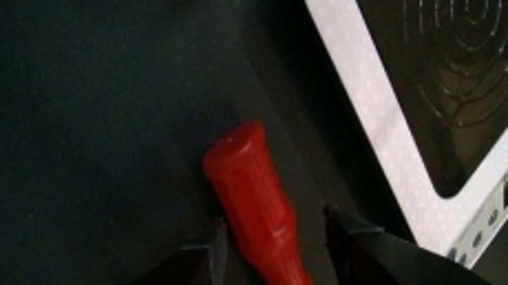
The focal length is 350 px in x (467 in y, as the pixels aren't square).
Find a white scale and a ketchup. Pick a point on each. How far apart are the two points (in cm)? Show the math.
White scale: at (440, 47), depth ~ 15.6 cm
Ketchup: at (263, 219), depth ~ 14.2 cm
Gap in the image plane ~ 9.8 cm
Depth gap = 15.6 - 14.2 = 1.4 cm
Distance = sqrt(gap in the image plane**2 + depth gap**2) = sqrt(9.8**2 + 1.4**2) = 9.9 cm
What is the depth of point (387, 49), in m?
0.15
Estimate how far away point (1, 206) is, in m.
0.13
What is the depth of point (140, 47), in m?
0.13
